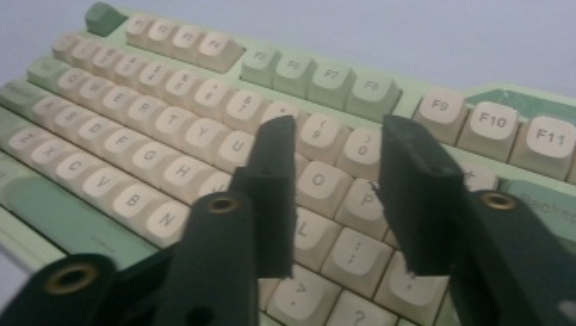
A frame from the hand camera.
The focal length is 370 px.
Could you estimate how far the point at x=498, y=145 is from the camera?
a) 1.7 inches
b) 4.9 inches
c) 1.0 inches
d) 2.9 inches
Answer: b
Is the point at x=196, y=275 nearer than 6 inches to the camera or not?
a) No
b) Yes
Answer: b
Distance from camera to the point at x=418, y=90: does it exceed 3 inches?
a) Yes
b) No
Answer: a
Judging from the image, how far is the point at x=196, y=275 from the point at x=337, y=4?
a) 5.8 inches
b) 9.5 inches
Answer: b
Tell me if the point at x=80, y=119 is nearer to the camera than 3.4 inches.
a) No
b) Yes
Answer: a
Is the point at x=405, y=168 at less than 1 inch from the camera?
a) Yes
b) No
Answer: b
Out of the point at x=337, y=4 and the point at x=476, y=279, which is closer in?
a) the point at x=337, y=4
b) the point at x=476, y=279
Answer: b
